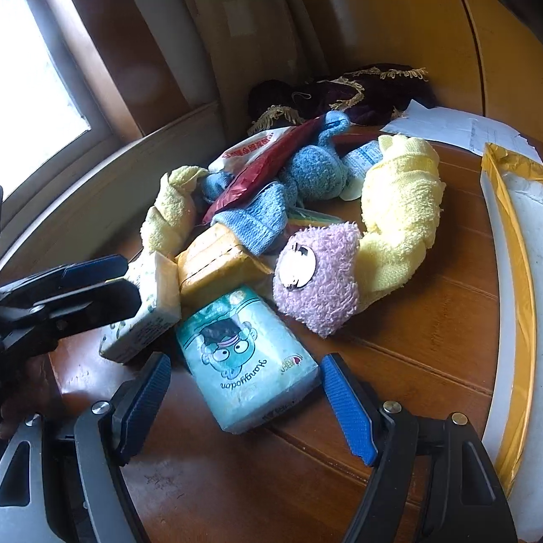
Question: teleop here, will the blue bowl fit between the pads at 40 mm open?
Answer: Not in this picture

